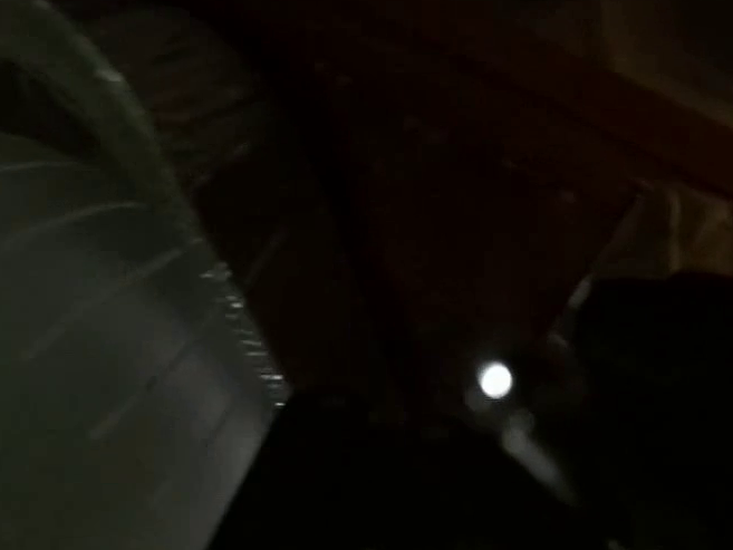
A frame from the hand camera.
Seen from the camera, the point at <661, 100> lies at a depth of 21 centimeters.
Of the point at <117, 11> and the point at <205, 330>, the shallower in depth is the point at <117, 11>.
In camera coordinates, the point at <502, 285> has a depth of 26 centimeters.
From the lens, the point at <47, 488> is about 23 centimeters away.
Along the camera's viewing axis, the point at <587, 123> is 21 centimeters out.
Seen from the camera, the point at <25, 405> lies at a depth of 23 centimeters.
The distance from the point at <47, 488> to the point at <587, 123> is 17 centimeters.
